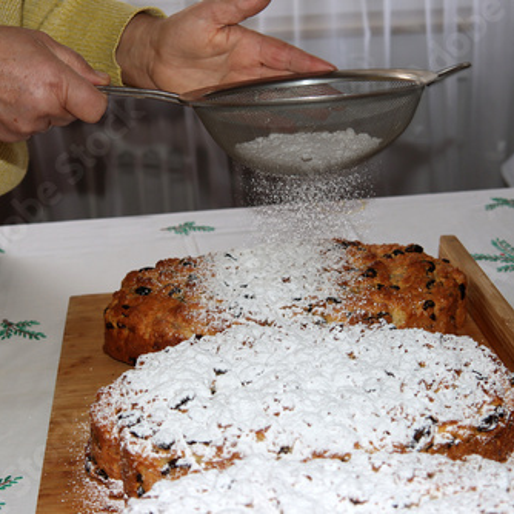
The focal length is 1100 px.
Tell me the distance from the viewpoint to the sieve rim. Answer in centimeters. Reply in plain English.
The distance from the camera to the sieve rim comes out to 87.0 cm.
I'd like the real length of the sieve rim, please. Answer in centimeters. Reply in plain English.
Judging from the image, the sieve rim is about 18.4 cm long.
